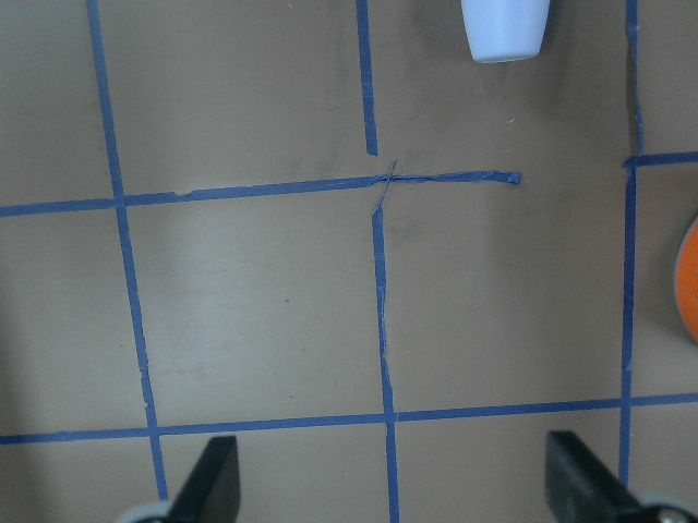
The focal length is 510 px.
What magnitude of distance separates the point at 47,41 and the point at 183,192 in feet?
0.595

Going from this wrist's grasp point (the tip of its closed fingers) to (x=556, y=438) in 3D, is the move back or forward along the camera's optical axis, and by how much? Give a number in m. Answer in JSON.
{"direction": "back", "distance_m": 0.021}

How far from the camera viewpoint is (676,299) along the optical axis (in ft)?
1.546

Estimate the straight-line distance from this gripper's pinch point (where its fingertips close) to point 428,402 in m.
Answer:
0.368

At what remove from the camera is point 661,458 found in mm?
516

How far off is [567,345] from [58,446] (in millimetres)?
535

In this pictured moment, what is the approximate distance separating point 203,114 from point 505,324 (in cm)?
35.0

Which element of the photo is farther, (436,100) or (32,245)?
(32,245)

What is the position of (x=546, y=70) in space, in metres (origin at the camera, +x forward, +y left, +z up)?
(0.456, -0.177, 0.174)

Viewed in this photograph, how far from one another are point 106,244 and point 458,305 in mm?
348

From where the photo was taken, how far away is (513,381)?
0.506 metres

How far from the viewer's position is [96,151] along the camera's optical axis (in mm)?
477

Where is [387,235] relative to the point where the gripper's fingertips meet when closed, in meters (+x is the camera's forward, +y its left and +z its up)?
(0.324, -0.023, 0.084)

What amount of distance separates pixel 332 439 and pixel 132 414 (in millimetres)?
208

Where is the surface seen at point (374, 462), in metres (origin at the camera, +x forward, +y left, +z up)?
(0.525, -0.025, -0.207)

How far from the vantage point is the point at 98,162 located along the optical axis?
0.479 meters

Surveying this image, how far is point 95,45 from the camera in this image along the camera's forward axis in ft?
1.510

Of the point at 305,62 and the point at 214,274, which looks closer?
the point at 305,62

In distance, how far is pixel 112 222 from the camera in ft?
1.603

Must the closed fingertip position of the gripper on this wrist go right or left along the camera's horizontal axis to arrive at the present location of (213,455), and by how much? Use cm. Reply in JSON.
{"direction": "left", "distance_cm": 4.8}

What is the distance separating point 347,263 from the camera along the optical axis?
0.490 metres

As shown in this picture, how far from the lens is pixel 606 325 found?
494 millimetres

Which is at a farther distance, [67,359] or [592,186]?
[67,359]

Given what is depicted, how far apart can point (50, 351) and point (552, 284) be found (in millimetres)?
505

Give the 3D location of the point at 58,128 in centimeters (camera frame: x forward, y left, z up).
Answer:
(47.4, 27.4, 12.7)
